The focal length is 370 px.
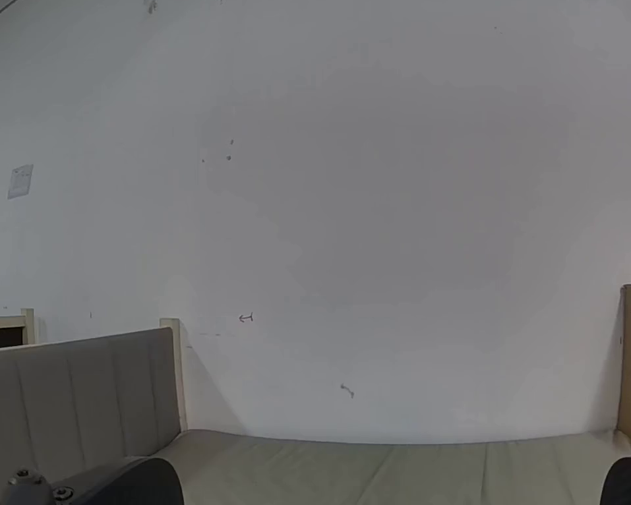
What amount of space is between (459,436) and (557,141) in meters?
1.026

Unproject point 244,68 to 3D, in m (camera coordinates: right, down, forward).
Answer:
(-0.289, -0.689, 1.311)

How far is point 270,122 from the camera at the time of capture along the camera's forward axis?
1258 mm

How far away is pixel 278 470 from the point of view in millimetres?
885

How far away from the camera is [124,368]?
94.0 centimetres

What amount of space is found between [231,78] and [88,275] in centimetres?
94.8

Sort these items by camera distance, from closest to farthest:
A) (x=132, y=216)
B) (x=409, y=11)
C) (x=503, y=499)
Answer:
(x=503, y=499), (x=409, y=11), (x=132, y=216)

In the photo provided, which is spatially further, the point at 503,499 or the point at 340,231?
the point at 340,231

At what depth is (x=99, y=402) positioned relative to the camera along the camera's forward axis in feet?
2.685

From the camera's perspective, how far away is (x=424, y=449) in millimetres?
964

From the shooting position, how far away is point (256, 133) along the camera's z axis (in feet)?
4.152

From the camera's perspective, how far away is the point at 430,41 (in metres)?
1.162

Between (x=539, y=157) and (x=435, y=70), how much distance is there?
463 mm

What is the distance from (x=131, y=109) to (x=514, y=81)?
149.5cm

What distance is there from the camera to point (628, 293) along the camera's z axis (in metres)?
0.899

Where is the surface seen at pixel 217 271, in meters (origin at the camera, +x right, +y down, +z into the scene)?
(-0.330, 0.062, 1.243)

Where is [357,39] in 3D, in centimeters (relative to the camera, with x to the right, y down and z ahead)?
(12.2, -77.9, 122.4)

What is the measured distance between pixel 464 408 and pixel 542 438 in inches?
11.13

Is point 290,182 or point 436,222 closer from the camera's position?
point 436,222

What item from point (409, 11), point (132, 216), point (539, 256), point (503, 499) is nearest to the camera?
point (503, 499)

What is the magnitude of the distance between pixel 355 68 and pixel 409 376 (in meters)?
1.047

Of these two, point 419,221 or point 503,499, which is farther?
point 419,221

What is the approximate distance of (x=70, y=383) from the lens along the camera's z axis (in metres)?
0.738
